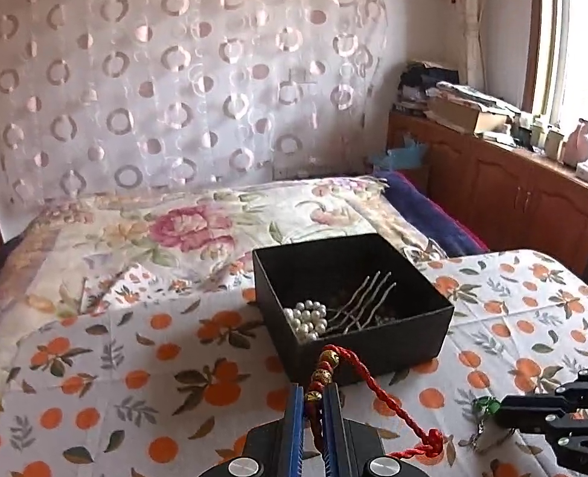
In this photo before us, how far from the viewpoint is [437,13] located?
200.6 centimetres

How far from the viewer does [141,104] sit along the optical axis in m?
1.794

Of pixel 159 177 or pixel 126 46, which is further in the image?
pixel 159 177

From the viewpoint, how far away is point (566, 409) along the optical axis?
18.6 centimetres

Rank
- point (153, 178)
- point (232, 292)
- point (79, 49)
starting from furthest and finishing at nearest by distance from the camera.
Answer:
1. point (153, 178)
2. point (79, 49)
3. point (232, 292)

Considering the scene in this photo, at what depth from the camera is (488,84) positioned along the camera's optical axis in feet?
6.277

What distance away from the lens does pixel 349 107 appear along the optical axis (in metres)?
2.142

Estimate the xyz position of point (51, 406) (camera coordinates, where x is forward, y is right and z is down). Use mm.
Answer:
(229, -199, 123)

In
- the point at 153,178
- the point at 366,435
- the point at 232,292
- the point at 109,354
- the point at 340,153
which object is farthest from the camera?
the point at 340,153

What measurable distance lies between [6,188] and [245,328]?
2133 mm

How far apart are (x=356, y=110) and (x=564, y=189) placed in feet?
4.339

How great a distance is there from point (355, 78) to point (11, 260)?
1.963 meters

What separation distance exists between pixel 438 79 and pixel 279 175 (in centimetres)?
113.2

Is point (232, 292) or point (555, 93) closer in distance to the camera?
point (232, 292)

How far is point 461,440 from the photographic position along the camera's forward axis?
0.212 metres

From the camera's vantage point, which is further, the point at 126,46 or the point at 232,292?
the point at 126,46

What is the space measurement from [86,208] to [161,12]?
3.793 feet

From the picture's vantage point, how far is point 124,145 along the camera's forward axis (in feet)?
6.074

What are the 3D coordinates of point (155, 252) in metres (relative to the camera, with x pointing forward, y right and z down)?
(0.991, -0.387, 0.031)

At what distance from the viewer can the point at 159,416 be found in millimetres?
232

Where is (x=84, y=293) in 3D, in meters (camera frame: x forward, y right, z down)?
(0.788, -0.507, 0.112)

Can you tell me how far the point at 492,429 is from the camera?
0.218 metres

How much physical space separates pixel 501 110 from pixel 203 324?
184.4 centimetres
